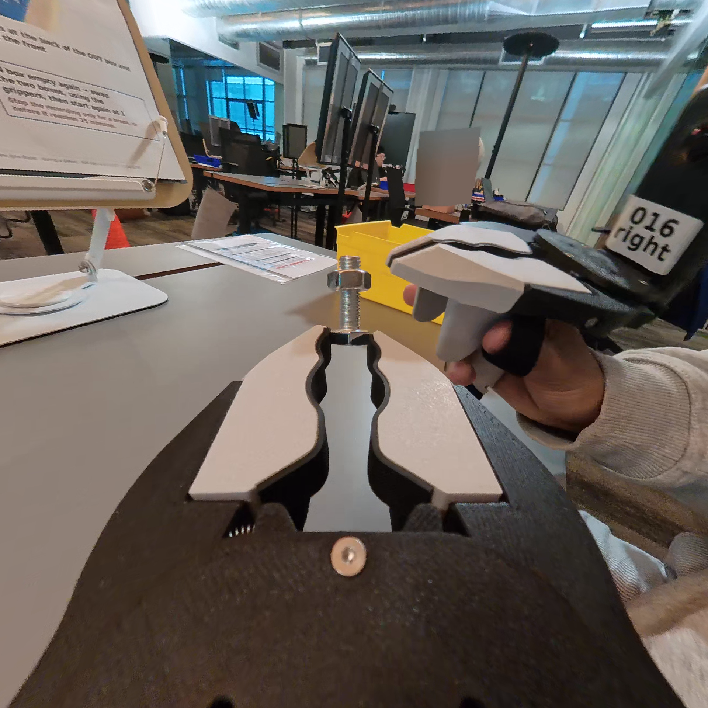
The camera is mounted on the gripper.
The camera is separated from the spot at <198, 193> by 4.384 meters.
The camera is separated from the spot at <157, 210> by 4.369 meters.
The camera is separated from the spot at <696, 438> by 0.197 meters.
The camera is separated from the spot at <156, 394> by 0.257 meters.
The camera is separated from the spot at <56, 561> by 0.149 meters.
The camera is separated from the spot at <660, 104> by 4.008 meters.
